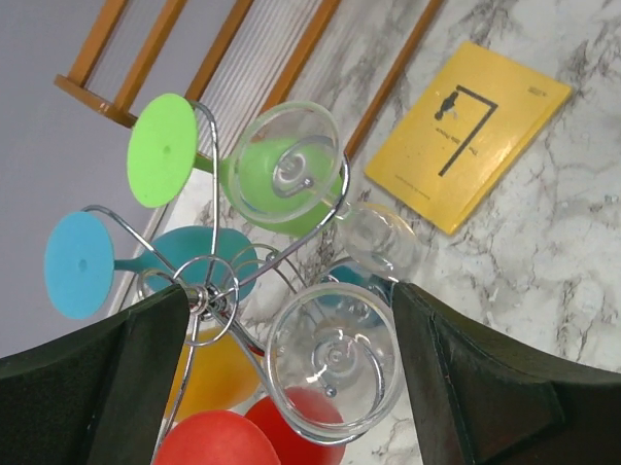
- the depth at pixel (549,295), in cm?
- 44.4 centimeters.
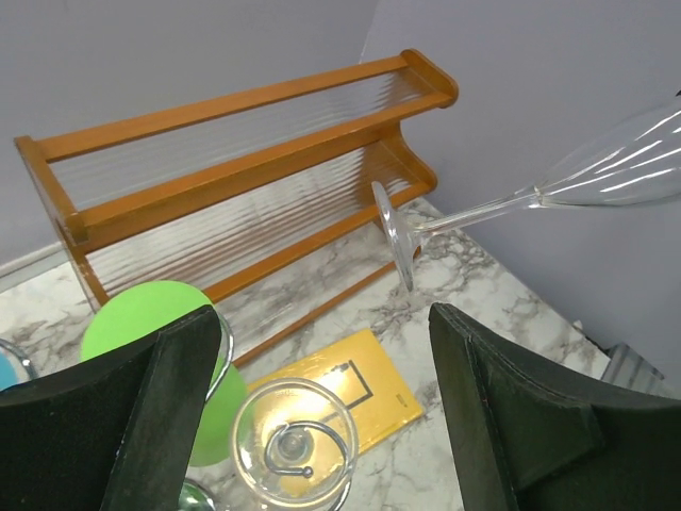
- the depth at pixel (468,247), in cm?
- 83.0 centimeters.
